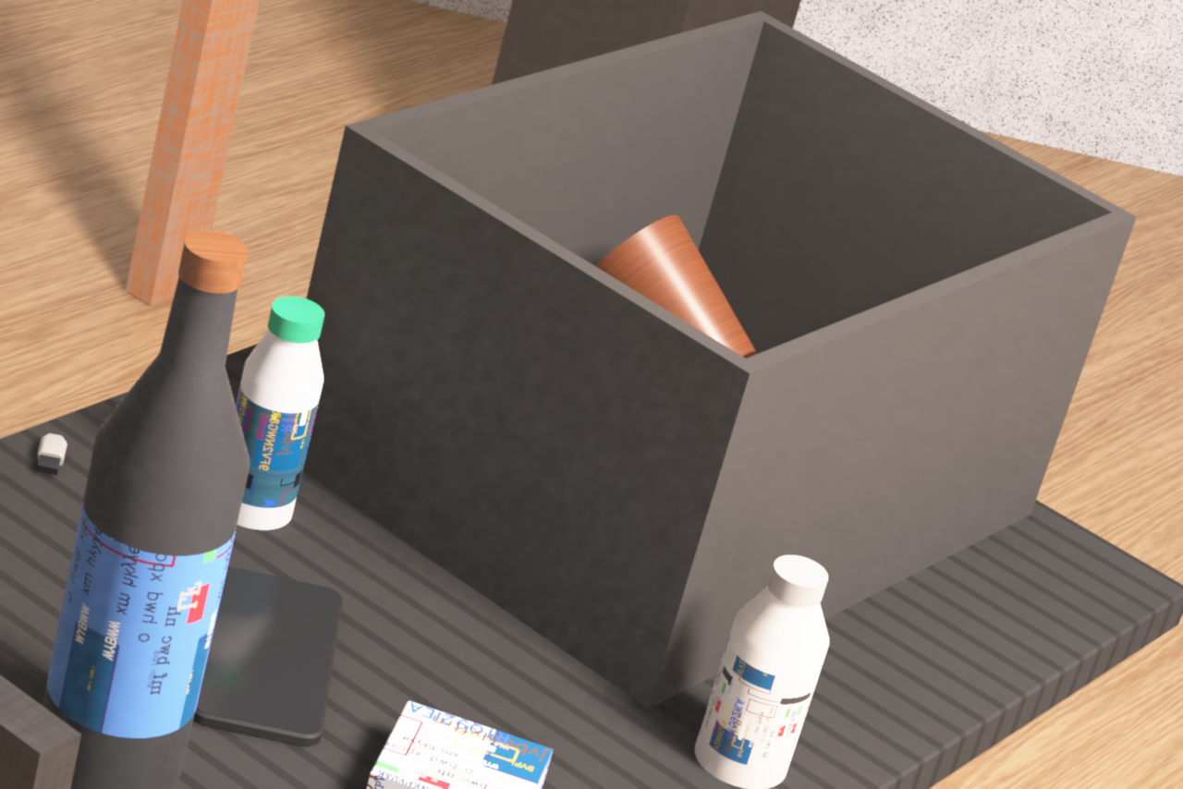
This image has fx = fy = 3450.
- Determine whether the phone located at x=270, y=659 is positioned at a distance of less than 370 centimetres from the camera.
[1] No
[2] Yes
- 2
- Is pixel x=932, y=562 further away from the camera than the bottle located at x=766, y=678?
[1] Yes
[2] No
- 1
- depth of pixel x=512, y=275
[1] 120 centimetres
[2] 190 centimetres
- 2
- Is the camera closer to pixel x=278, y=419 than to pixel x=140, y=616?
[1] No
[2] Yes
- 1
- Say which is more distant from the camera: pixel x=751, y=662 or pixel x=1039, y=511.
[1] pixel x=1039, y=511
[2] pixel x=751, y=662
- 1
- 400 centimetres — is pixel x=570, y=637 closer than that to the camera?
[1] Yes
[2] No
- 1
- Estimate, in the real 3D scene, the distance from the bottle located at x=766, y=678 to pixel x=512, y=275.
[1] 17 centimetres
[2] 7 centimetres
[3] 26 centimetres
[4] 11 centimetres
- 3
